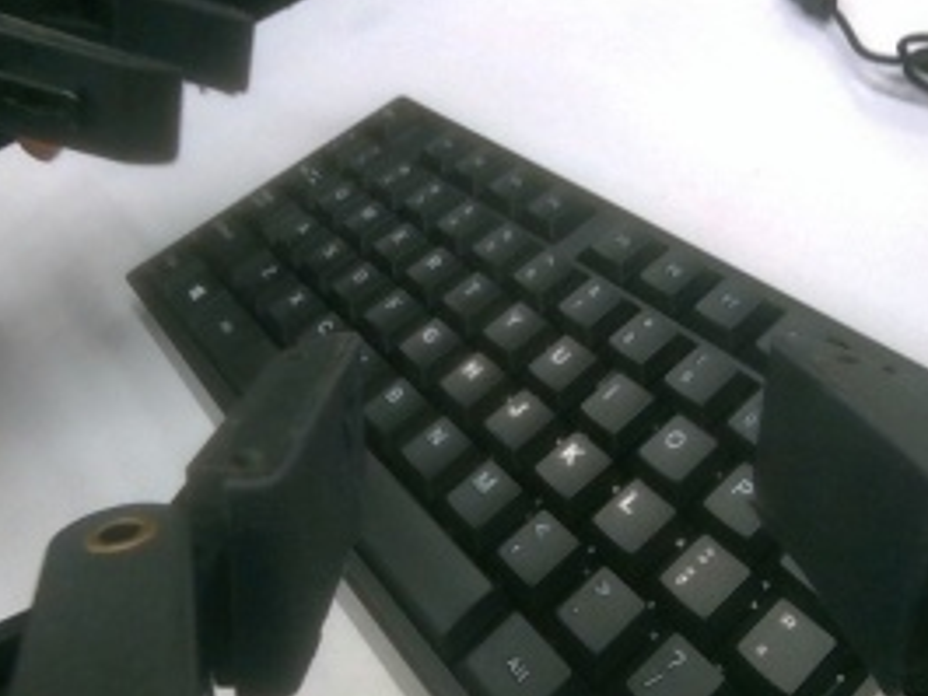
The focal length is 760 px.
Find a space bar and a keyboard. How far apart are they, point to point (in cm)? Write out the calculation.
Space bar: pixel (439, 585), depth: about 16.2 cm
Keyboard: pixel (583, 589), depth: about 15.3 cm
Difference in the image plane: about 3.0 cm
Depth difference = 16.2 - 15.3 = 0.9 cm
Straight-line distance = sqrt(difference in the image plane^2 + depth difference^2) = sqrt(3.0^2 + 0.9^2) = 3.1 cm
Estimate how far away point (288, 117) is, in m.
0.351
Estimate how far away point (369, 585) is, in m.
0.170
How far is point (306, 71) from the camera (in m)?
0.377
